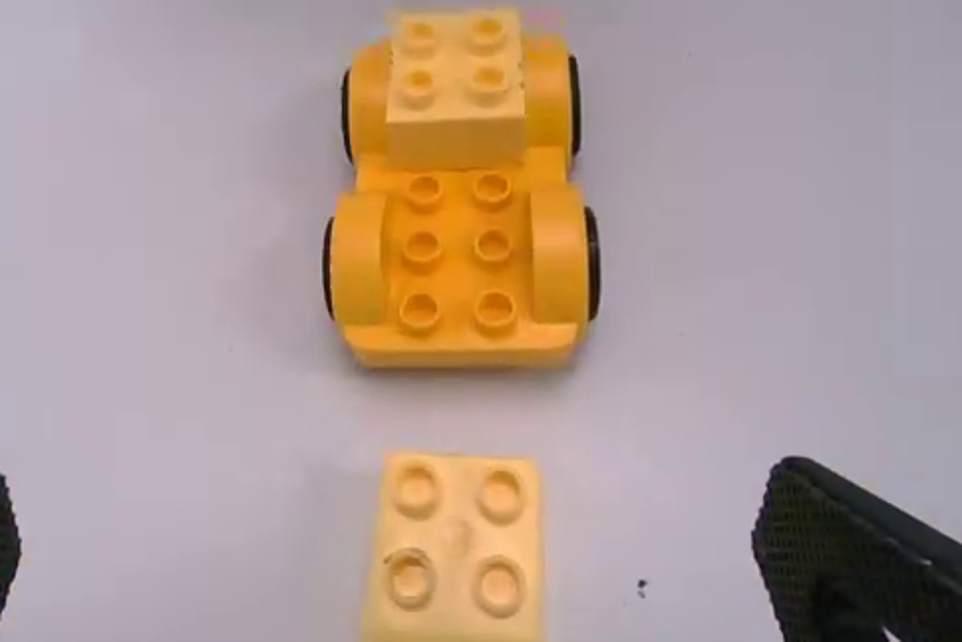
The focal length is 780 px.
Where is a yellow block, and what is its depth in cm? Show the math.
Position in the image: (454, 613)
Endpoints: (370, 573), (541, 573)
Apparent size = 541 − 370 = 171 px
Physical size ≈ 3.1 cm
Depth = focal length × physical size / apparent size = 780 × 3.1 / 171 = 14.1 cm
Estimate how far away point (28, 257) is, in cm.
21.7
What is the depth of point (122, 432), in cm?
18.5
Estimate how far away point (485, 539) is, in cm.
14.2
